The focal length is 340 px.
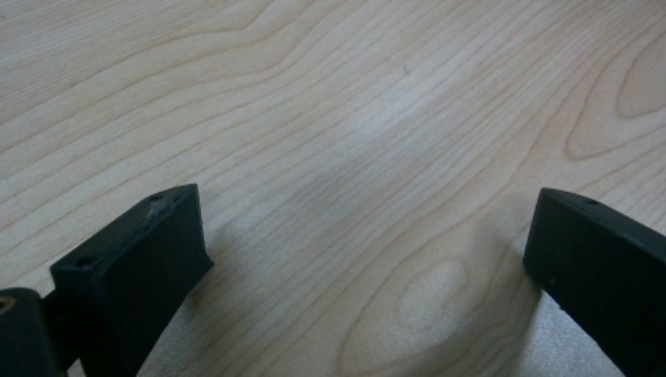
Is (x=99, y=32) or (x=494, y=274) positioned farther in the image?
(x=99, y=32)

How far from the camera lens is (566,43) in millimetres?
134

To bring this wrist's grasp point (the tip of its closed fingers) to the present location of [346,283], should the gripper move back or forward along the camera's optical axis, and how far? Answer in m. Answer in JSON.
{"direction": "back", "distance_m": 0.019}

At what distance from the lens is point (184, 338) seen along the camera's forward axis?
88 millimetres

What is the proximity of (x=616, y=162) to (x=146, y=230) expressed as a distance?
0.138 m

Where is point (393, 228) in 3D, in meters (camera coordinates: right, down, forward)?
(0.018, 0.012, 0.101)

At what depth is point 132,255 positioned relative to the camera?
0.205 feet

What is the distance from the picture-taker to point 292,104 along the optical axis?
12.0 centimetres

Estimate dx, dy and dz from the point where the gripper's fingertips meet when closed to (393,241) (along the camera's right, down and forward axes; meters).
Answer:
(0.008, 0.008, -0.014)

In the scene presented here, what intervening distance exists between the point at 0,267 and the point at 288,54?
112 millimetres

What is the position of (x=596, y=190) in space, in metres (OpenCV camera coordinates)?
(0.083, 0.001, 0.106)

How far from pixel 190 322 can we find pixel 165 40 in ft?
0.354

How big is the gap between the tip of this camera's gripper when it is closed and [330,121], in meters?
0.032

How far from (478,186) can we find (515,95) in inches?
1.64

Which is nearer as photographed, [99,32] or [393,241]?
[393,241]

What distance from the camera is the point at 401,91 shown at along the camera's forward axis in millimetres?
123

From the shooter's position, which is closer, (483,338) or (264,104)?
(483,338)

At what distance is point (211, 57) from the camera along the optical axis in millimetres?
130

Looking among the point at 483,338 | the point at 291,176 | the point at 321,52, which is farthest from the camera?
the point at 321,52

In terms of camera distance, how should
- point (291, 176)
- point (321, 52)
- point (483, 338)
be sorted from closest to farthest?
point (483, 338) → point (291, 176) → point (321, 52)

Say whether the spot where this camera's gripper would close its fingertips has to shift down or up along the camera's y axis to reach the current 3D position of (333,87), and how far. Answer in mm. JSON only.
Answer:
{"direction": "up", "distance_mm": 44}

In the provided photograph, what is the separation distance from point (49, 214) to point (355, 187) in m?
0.094

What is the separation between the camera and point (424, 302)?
3.63 inches

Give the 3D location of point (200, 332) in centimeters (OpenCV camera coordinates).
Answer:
(-3.5, 3.8, 8.9)

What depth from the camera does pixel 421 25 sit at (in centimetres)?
13.7

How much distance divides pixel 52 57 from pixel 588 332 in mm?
189

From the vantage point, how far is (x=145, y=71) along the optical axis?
127 millimetres
